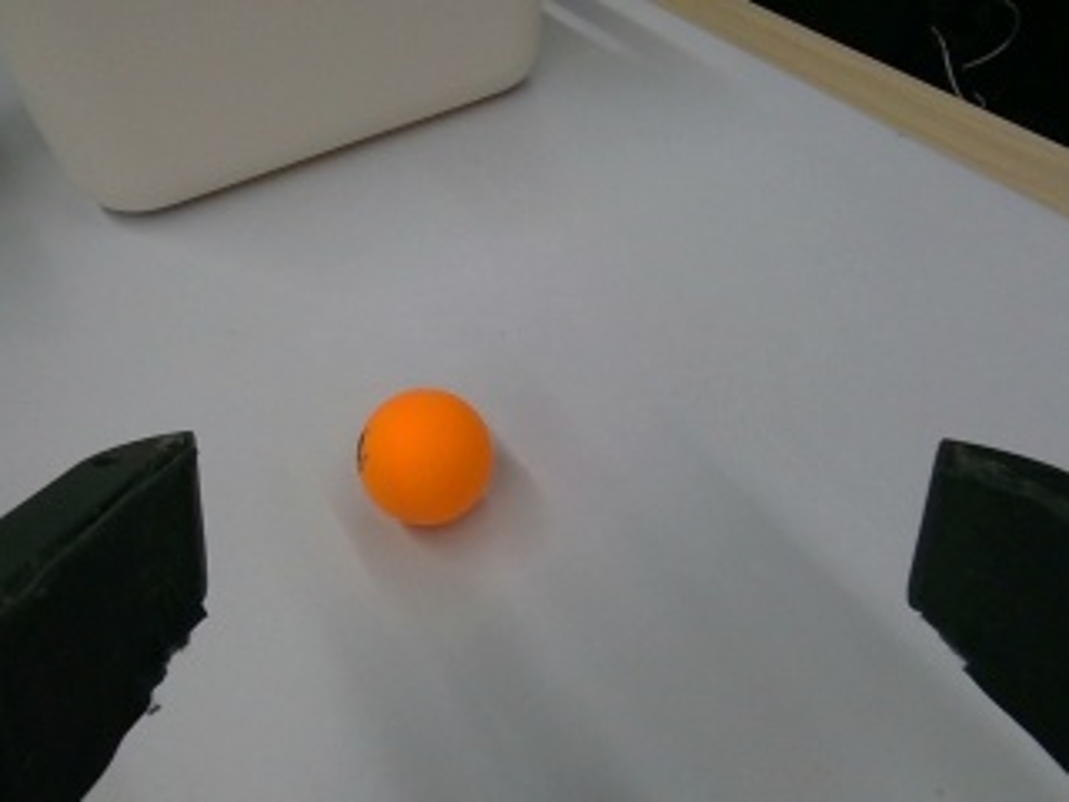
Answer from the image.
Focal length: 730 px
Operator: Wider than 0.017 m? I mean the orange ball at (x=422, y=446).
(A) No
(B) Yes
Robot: B
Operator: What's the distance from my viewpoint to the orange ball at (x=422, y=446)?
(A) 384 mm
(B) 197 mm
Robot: B
